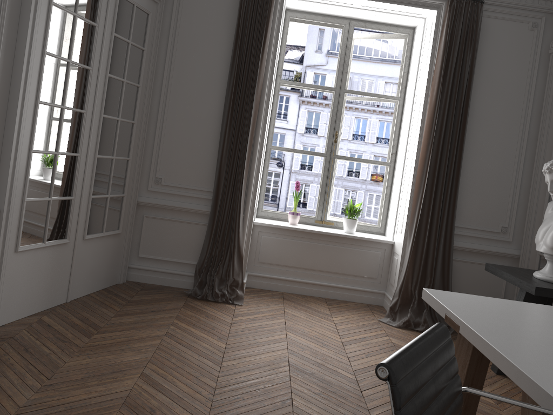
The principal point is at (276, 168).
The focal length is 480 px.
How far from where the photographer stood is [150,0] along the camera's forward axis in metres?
4.31

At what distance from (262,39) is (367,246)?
2361 mm

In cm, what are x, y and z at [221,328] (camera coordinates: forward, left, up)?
(369, 42, -123)

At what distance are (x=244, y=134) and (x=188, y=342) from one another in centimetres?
197

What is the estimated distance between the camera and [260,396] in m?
2.71

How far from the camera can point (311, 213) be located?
323 inches

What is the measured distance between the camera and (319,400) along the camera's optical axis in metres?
2.77

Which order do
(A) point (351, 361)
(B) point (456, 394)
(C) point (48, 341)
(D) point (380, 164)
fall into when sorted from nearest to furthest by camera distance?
(B) point (456, 394)
(C) point (48, 341)
(A) point (351, 361)
(D) point (380, 164)

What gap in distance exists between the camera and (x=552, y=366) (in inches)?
66.9

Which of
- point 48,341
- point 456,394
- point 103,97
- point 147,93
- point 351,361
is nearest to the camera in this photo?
point 456,394

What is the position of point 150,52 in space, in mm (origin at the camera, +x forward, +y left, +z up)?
(4423, 1163, 1080)

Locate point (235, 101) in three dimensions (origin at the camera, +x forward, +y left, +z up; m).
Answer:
(4.55, 0.39, 0.64)

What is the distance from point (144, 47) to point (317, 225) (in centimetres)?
259

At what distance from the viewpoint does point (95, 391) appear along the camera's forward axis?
251 centimetres

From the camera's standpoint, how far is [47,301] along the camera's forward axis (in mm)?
3561

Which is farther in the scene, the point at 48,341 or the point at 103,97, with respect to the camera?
the point at 103,97

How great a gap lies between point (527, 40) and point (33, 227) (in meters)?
4.63

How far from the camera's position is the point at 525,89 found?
4.64m

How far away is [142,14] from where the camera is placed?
166 inches

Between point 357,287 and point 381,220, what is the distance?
0.81m

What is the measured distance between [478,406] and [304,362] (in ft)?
3.67

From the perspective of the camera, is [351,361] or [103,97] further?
[103,97]

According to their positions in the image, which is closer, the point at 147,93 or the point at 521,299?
the point at 521,299
